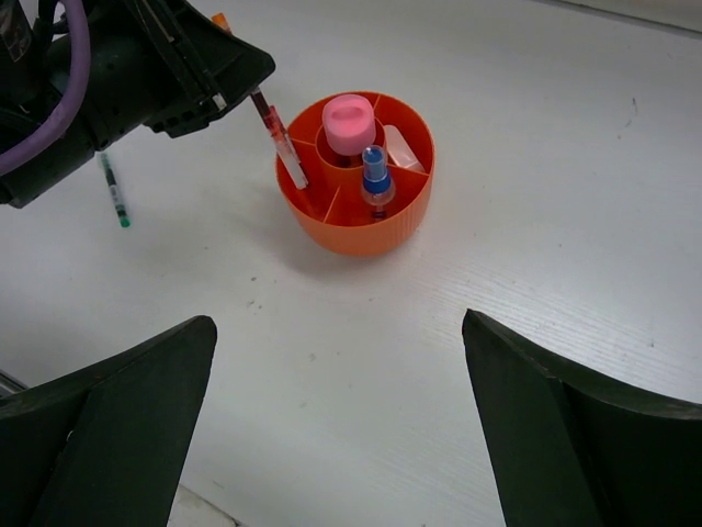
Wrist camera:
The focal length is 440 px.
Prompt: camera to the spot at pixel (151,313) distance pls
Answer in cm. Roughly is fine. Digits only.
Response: 47

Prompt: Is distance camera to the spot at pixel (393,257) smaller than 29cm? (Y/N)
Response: N

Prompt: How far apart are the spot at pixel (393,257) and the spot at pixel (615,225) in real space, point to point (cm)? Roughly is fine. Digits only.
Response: 23

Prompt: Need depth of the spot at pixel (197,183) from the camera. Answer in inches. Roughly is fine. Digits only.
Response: 20

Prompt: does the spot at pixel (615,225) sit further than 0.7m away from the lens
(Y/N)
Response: N

